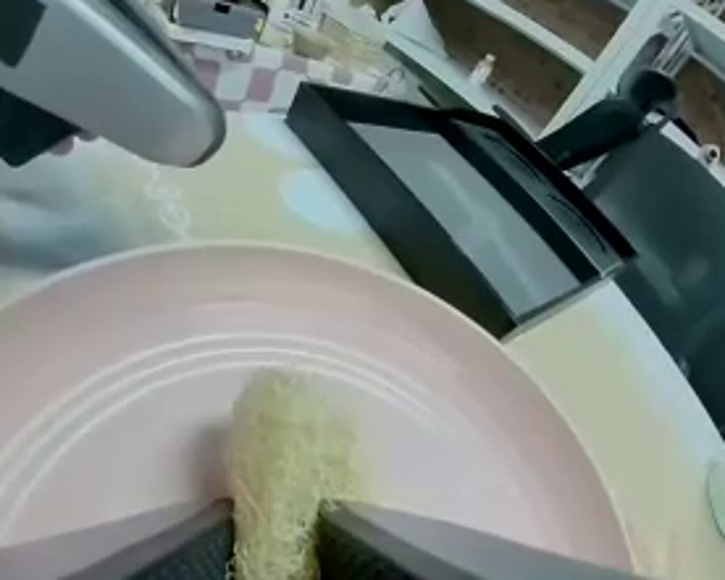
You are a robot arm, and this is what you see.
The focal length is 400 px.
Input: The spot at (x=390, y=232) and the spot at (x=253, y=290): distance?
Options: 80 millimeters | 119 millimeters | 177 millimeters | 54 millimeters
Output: 119 millimeters
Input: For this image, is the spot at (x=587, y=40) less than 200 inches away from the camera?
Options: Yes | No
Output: Yes
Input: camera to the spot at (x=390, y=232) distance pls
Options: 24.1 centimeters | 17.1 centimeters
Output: 24.1 centimeters
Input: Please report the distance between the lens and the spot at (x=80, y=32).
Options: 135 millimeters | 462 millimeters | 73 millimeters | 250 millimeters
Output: 73 millimeters
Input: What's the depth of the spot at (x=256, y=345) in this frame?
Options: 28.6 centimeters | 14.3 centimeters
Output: 14.3 centimeters
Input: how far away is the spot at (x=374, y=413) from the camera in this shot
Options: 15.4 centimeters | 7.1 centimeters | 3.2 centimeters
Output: 15.4 centimeters
